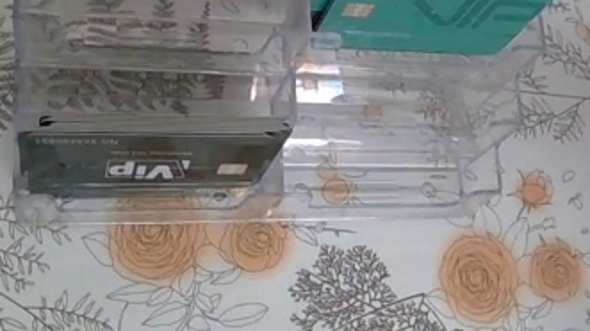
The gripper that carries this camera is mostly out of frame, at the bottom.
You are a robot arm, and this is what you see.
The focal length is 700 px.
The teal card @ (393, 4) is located 0.179 m from the end effector's fingertips.
